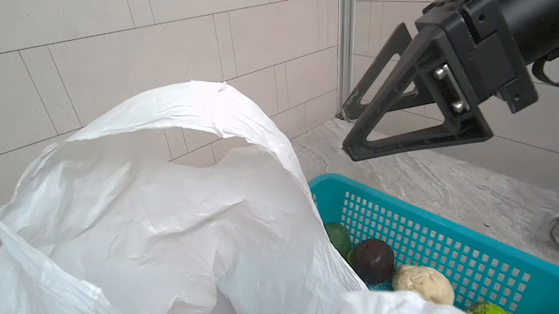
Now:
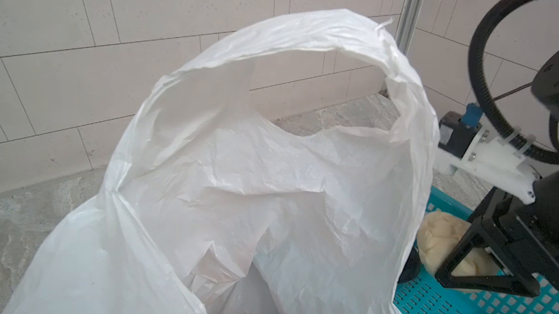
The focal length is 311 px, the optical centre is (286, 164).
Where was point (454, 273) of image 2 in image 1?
moved
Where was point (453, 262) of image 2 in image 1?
moved
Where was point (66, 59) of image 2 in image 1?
[31, 153]
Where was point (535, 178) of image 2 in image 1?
moved
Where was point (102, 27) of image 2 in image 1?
[62, 118]
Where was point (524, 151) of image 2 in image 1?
moved
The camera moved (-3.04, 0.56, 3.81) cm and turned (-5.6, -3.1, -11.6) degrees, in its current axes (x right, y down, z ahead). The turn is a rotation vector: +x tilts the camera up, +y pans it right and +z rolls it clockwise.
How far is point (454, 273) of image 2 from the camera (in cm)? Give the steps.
Same point in image 1: it moved, so can't triangulate
Depth ≈ 31.1 cm
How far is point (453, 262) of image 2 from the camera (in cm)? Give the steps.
Same point in image 1: it moved, so can't triangulate
Depth ≈ 30.6 cm
